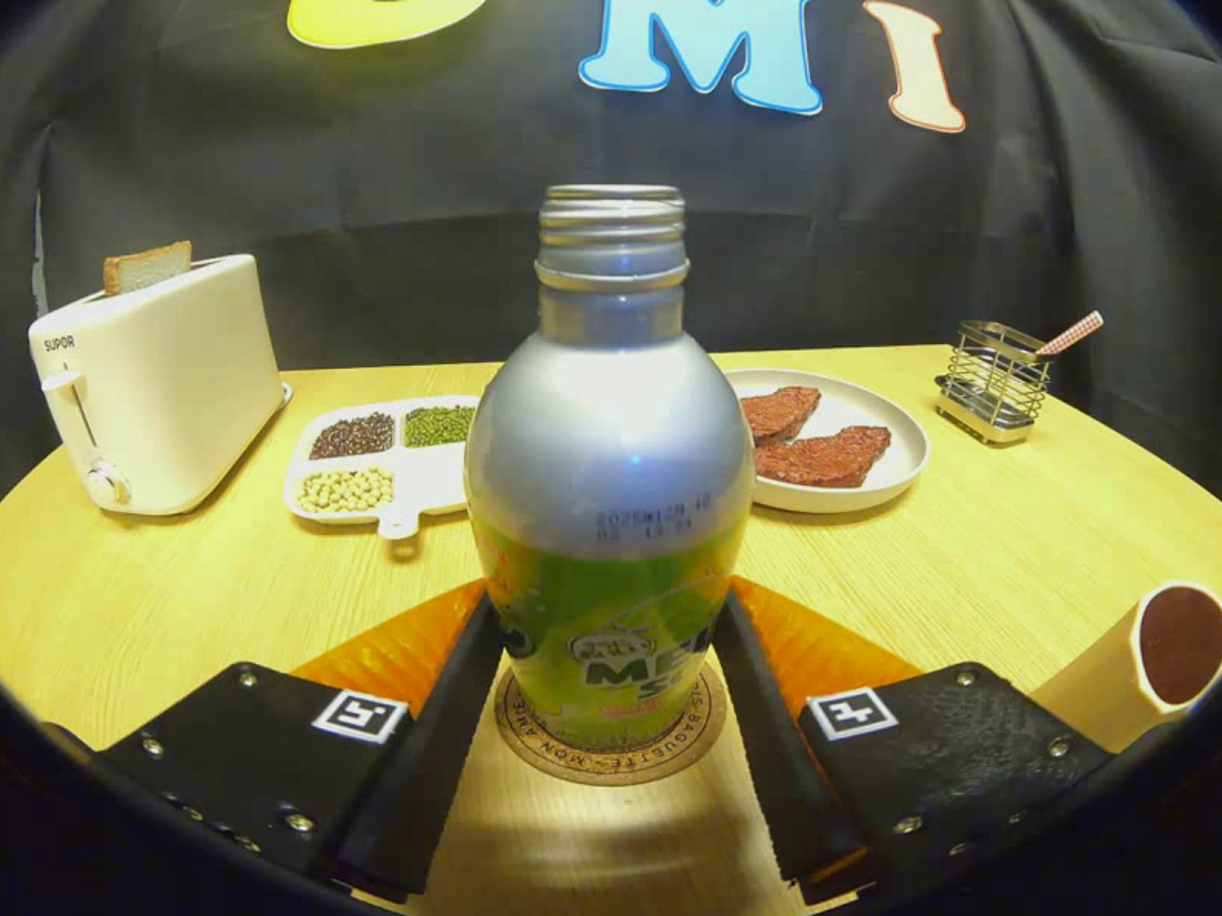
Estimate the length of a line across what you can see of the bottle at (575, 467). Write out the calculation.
True size ≈ 5.5 cm
Edge pixels: (464, 467), (752, 467)
Size in the image = 752 - 464 = 288 px
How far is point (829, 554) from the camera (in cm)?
26.3
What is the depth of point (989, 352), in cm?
40.9
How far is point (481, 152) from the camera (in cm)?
48.2
